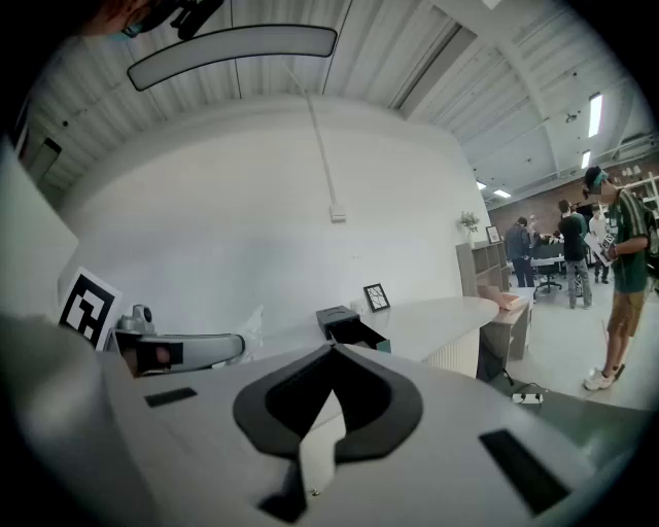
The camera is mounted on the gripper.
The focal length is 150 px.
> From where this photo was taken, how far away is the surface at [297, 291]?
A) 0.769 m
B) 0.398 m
A) 0.769 m
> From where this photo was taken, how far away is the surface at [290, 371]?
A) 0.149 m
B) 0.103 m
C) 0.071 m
C) 0.071 m
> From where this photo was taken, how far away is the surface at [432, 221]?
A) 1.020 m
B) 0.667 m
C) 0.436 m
A) 1.020 m
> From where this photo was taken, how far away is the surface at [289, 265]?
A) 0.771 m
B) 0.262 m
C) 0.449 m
A) 0.771 m
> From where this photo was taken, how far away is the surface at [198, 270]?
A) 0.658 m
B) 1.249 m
A) 0.658 m
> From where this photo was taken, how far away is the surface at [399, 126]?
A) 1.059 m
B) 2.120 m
A) 1.059 m
